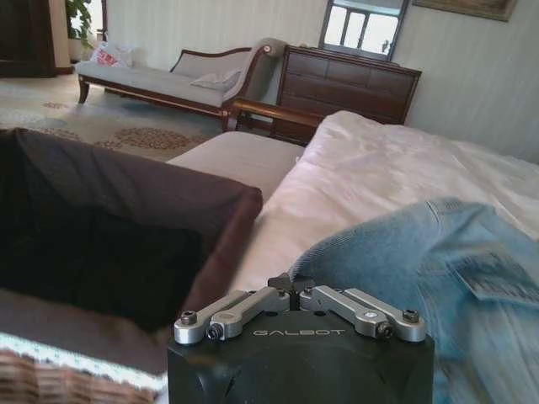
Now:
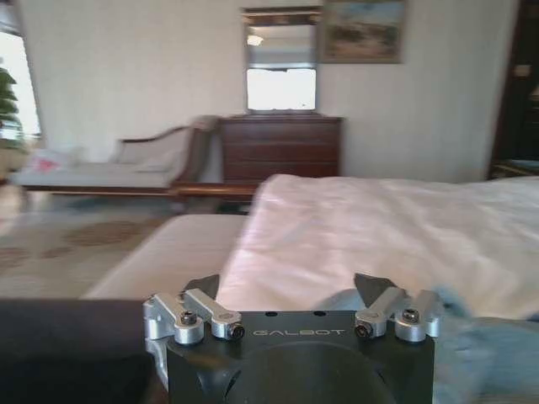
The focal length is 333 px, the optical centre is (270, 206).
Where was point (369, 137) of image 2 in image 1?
[441, 101]
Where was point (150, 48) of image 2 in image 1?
out of view
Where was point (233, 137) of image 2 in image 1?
[297, 69]
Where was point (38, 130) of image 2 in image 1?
[104, 23]
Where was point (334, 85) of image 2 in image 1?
[420, 33]
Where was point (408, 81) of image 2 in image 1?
[507, 44]
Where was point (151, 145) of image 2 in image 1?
[211, 61]
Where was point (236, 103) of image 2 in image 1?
[307, 34]
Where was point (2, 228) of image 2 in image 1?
[59, 112]
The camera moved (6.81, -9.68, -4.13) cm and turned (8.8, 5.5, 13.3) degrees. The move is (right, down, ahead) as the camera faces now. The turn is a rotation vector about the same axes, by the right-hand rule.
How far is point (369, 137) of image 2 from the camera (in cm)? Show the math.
Same point in image 1: (441, 101)
Lens distortion: small
With the camera's turn undone = (441, 101) rotated by (-8.8, -5.5, -13.3) degrees = (376, 128)
Parallax in y = 128 - 137 = -9 px, too small to triangulate
Depth: about 350.6 cm
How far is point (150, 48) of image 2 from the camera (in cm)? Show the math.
Same point in image 1: out of view, so can't triangulate
Depth: about 338.7 cm
